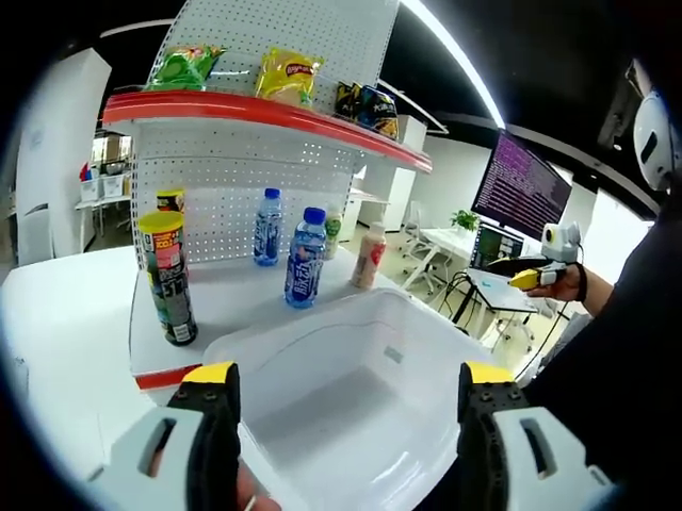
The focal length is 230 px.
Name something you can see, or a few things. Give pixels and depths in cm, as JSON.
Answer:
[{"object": "chips can", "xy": [168, 279], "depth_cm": 22.8}, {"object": "white counter", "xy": [229, 293], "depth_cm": 44.5}, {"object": "pink drink bottle", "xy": [370, 256], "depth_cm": 56.0}, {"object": "white shopping basket", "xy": [320, 339], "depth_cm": 39.1}, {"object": "monitor", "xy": [512, 186], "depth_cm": 68.0}, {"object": "red shelf", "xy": [245, 106], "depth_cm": 22.1}]

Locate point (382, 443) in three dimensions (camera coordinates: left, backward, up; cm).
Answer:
(-7.1, -34.5, -38.5)

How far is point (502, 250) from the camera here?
89.1 centimetres

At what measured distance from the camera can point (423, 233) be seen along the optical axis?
2385 mm

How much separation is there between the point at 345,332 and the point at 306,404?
186mm

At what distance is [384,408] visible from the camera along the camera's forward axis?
0.43 meters

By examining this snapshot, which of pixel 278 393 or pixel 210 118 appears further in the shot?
pixel 278 393

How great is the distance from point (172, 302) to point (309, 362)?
0.27 metres

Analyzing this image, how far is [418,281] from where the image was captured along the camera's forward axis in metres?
2.88

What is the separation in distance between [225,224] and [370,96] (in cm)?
52.5

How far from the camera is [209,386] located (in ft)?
0.24

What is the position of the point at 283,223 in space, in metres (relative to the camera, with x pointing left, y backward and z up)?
(0.200, -0.679, 0.112)

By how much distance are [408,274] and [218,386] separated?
121.73 inches

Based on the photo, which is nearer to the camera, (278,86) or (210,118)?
(210,118)

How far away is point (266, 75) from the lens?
33.0 centimetres

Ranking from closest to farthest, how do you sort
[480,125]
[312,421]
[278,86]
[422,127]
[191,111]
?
[191,111] → [278,86] → [312,421] → [480,125] → [422,127]

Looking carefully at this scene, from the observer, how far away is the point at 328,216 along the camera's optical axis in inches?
26.58

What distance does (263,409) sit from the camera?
327 mm
